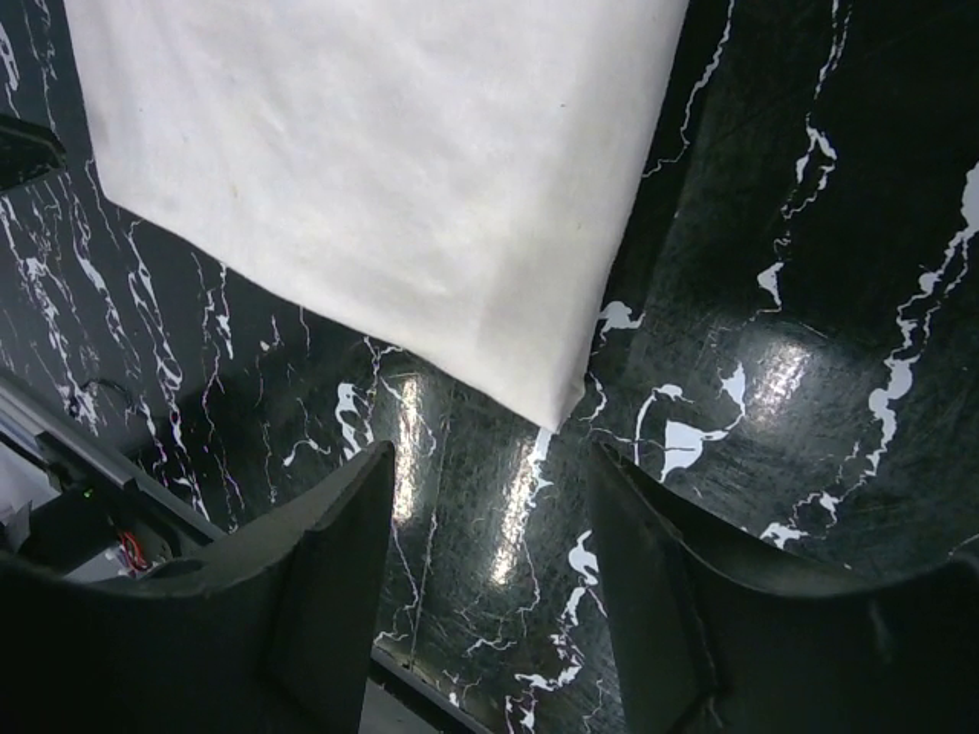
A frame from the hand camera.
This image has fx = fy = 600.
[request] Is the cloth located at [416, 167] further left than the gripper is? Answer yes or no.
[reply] yes
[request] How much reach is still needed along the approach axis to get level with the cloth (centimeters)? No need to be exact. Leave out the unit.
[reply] 8
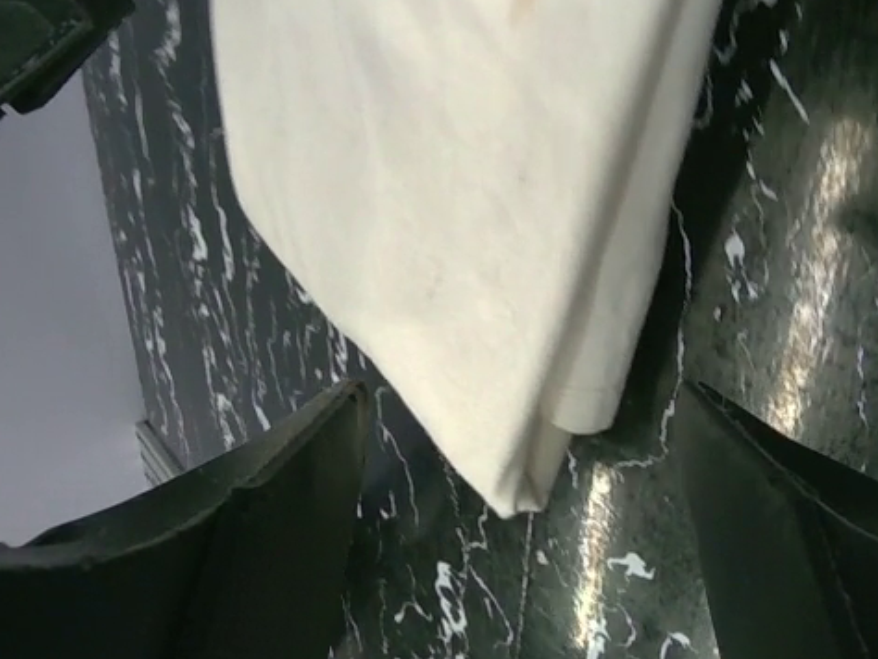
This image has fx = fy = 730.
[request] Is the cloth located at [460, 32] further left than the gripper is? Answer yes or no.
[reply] yes
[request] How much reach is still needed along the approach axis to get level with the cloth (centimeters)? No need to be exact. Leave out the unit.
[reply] 12
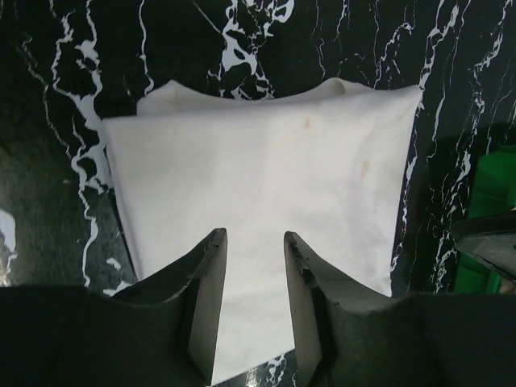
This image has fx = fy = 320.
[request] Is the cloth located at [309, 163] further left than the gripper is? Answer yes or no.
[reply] no
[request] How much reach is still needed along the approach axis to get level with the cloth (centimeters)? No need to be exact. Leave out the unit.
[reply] 9
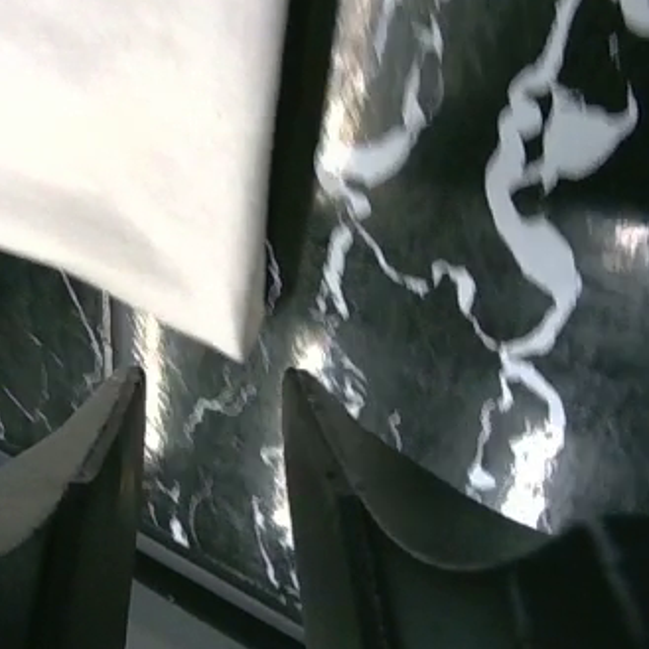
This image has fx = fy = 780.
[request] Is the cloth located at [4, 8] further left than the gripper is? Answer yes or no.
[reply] yes
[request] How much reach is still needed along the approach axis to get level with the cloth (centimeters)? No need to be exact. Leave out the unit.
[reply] 9
